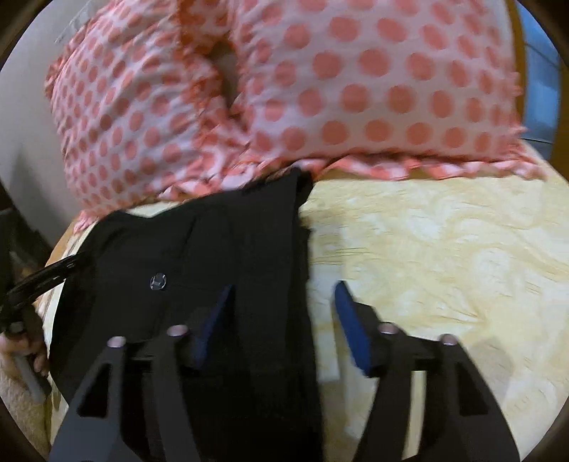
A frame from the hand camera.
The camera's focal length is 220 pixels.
Seen from the camera, of the surface at x=315, y=243 and the surface at x=144, y=178 the further one is the surface at x=144, y=178.
Seen from the camera, of the surface at x=354, y=211 and the surface at x=237, y=306 the further one is the surface at x=354, y=211.
Seen from the camera, of the surface at x=262, y=280 and the surface at x=127, y=146 the further one is the surface at x=127, y=146.
